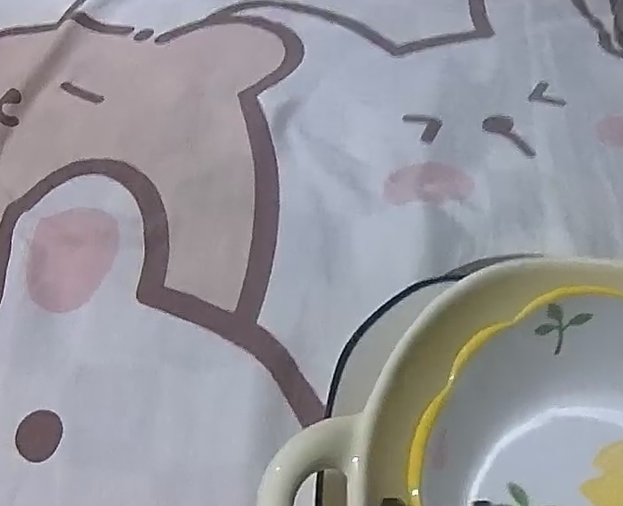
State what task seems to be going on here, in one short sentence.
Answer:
The camera seems to be near a dish on a cloth, perhaps to handle it, but no clear action is visible.
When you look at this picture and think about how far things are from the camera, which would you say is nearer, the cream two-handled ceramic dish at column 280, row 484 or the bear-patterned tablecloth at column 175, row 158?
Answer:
cream two-handled ceramic dish
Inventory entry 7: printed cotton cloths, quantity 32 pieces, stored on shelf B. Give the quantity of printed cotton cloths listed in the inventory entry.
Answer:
The entry lists 32 pieces.
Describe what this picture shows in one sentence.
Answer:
A cream dish with a handle, a yellow inner border and a leaf design is partly in view at the lower right, on a pale cloth printed with cartoon animals.
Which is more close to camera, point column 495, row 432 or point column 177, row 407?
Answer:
point column 495, row 432
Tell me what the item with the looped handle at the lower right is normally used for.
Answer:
Holding or serving food
